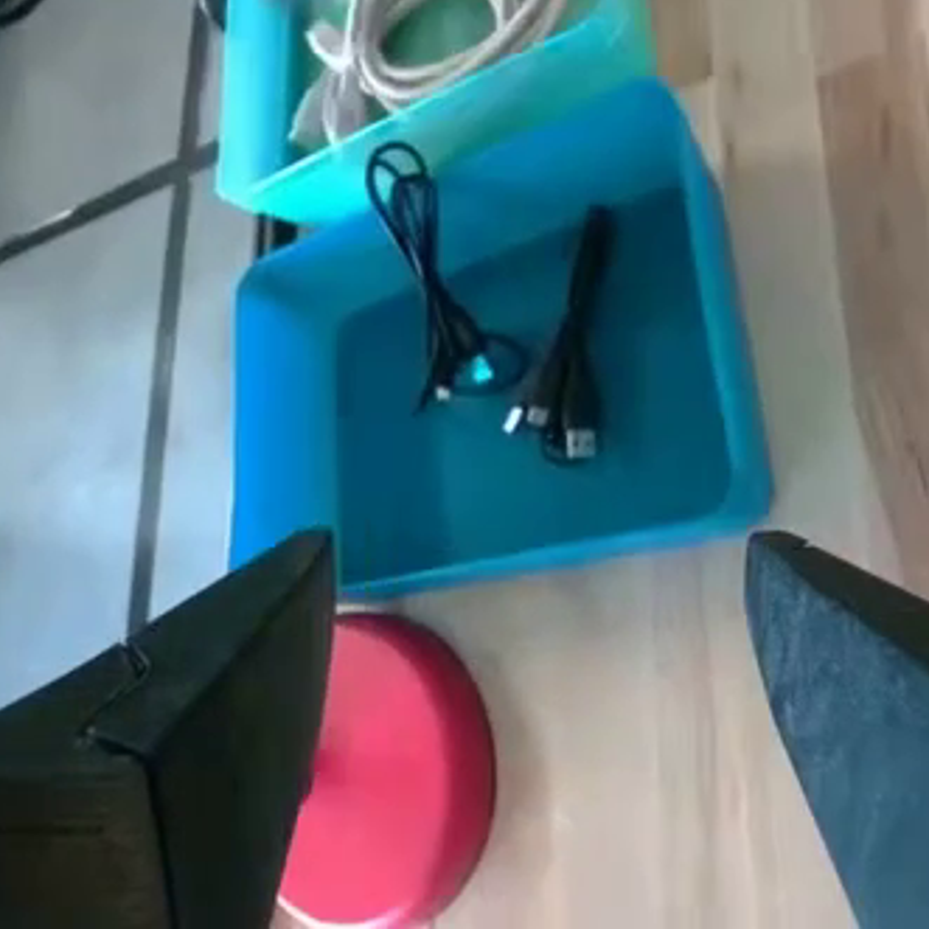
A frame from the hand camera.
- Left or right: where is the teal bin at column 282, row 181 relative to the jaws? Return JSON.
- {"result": "left"}
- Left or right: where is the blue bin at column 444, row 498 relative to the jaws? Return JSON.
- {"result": "left"}
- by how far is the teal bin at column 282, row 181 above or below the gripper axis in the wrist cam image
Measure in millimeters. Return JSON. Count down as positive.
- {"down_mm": -14}
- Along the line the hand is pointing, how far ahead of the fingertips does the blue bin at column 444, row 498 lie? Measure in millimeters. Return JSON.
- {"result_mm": 326}
